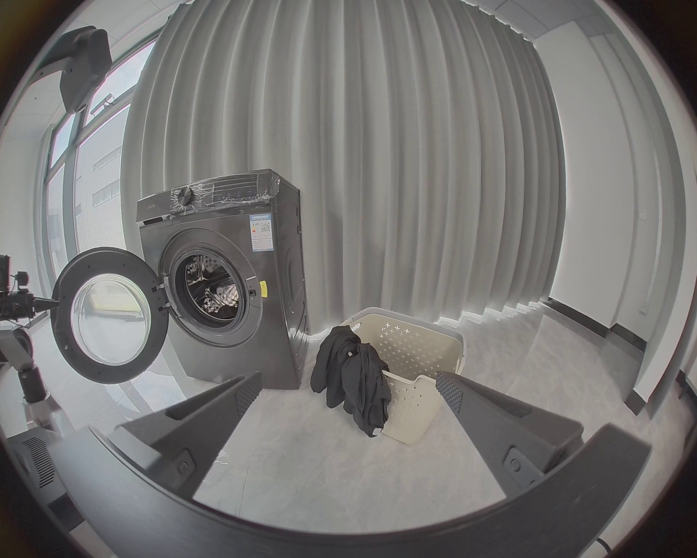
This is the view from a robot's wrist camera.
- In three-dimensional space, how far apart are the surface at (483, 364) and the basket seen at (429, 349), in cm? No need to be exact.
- roughly 51cm
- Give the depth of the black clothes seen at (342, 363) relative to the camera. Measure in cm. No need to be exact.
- roughly 49cm
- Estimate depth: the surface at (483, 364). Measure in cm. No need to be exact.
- roughly 81cm
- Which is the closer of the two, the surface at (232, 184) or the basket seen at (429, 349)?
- the surface at (232, 184)
